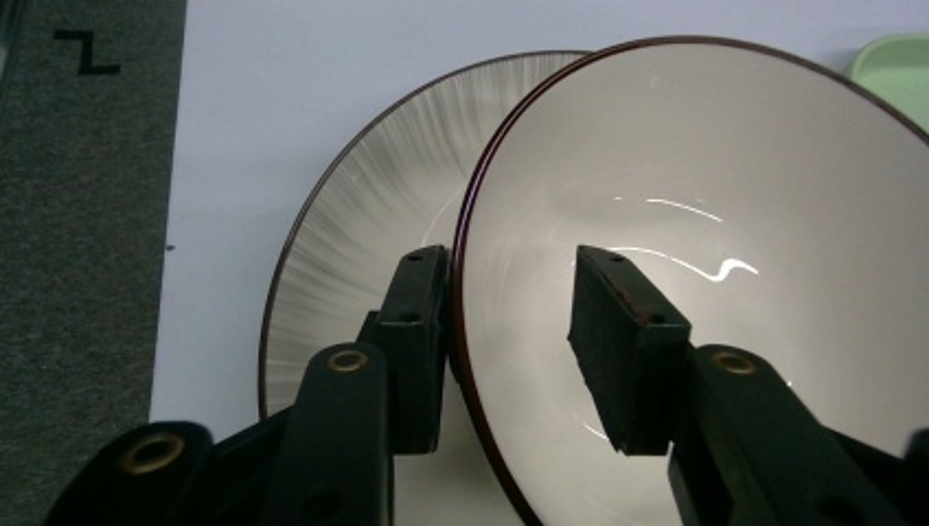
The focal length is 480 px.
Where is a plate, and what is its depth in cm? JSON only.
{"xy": [377, 213], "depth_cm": 13.8}
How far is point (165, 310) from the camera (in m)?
0.140
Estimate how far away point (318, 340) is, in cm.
12.5
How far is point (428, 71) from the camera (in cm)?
17.5
